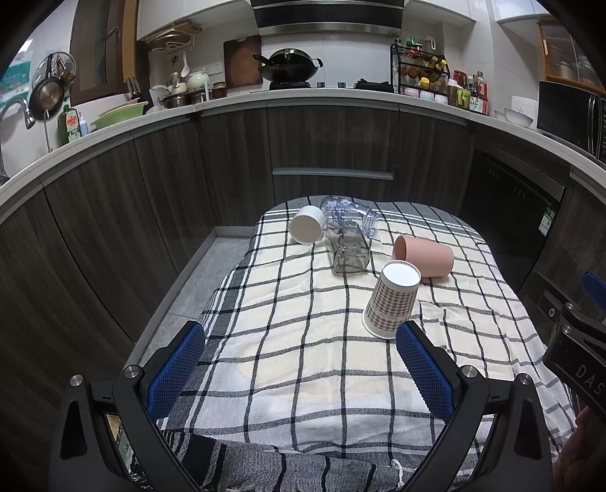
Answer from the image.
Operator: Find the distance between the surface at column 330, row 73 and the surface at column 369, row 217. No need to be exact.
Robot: around 131 cm
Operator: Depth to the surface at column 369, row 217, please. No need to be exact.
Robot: around 46 cm
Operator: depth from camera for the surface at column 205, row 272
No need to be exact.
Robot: around 115 cm
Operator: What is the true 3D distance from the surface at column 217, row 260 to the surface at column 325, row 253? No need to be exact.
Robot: around 91 cm
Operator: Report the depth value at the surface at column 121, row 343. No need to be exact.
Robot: around 61 cm
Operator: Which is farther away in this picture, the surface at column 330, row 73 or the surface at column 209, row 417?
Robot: the surface at column 330, row 73
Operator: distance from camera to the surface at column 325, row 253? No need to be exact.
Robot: around 45 cm
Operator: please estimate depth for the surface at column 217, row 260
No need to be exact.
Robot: around 122 cm
